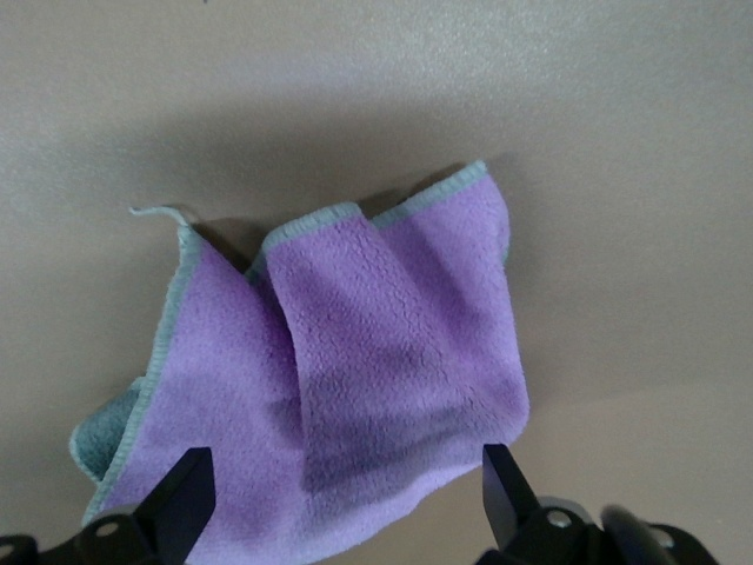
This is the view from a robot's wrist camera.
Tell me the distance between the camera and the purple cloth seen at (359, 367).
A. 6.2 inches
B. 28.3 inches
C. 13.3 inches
A.
